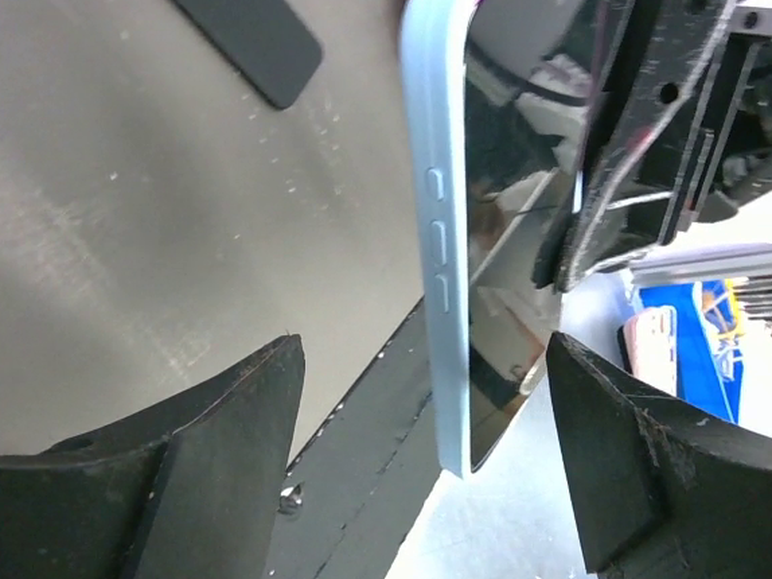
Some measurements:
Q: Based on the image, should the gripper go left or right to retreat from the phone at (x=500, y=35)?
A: left
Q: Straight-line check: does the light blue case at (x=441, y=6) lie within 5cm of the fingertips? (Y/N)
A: N
